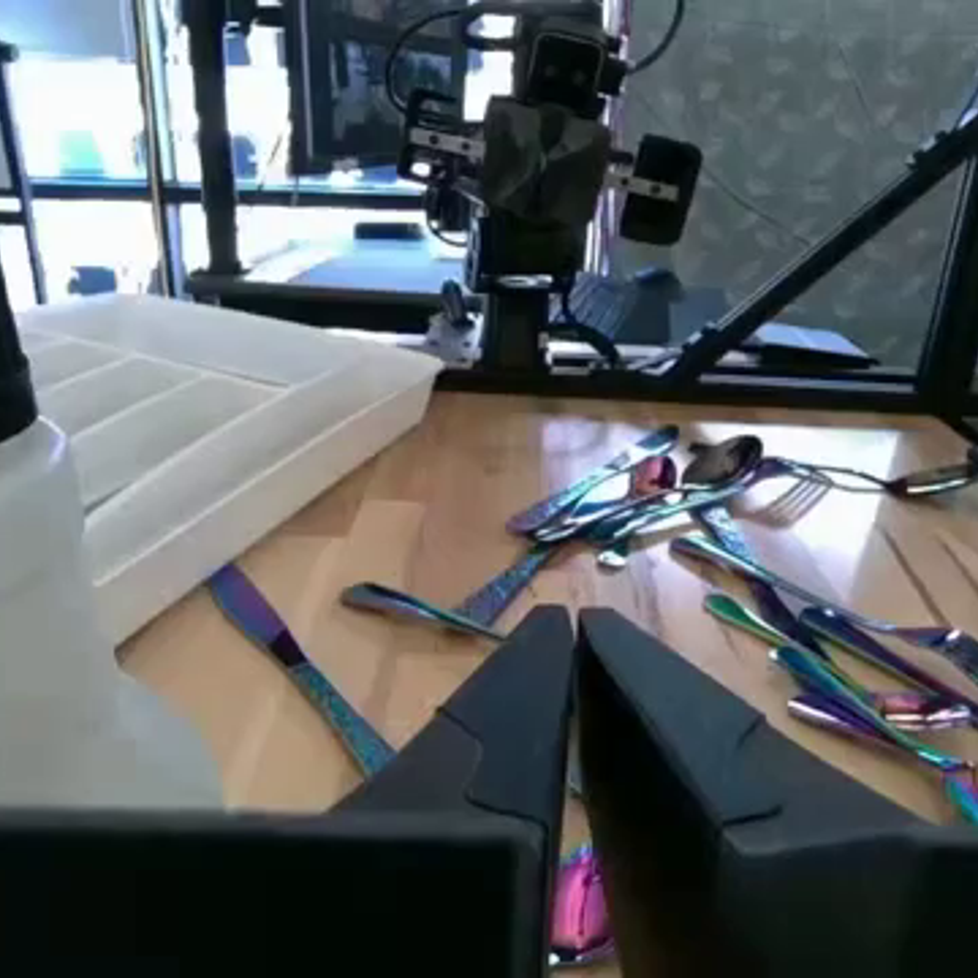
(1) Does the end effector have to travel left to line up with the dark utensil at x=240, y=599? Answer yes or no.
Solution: Yes.
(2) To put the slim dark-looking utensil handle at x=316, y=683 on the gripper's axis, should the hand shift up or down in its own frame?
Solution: The gripper should go down.
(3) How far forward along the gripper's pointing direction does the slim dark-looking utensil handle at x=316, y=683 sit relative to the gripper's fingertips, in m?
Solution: 0.233 meters in the pointing direction.
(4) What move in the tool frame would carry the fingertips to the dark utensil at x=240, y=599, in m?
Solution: It's 0.137 meters left, 0.142 meters down and 0.300 meters forward.
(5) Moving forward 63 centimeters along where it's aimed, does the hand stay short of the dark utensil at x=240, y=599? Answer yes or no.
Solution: No.
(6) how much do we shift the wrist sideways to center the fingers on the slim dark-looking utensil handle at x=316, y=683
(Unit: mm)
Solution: Roughly 87 millimeters left.
